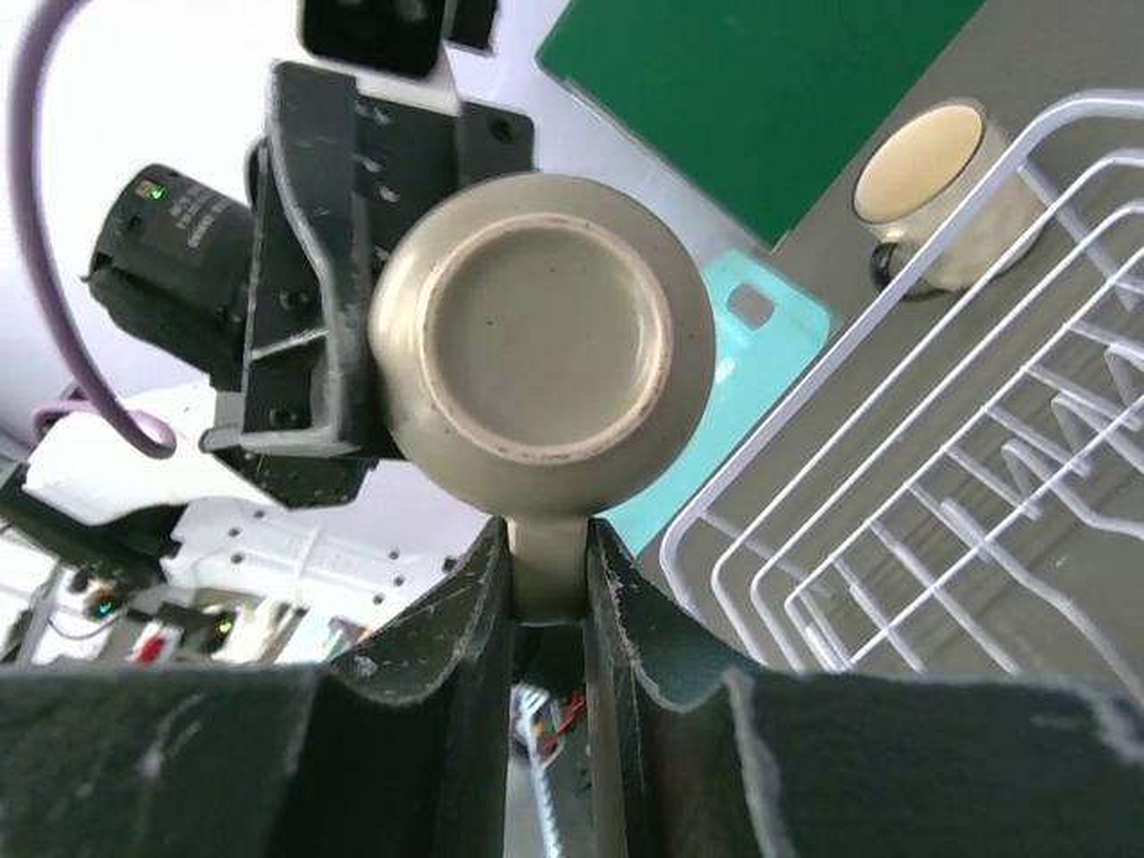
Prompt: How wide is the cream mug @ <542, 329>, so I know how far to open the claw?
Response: 0.06 metres.

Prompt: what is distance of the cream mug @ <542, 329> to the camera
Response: 0.11 metres.

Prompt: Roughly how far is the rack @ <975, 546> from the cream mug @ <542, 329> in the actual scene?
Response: 0.35 metres.

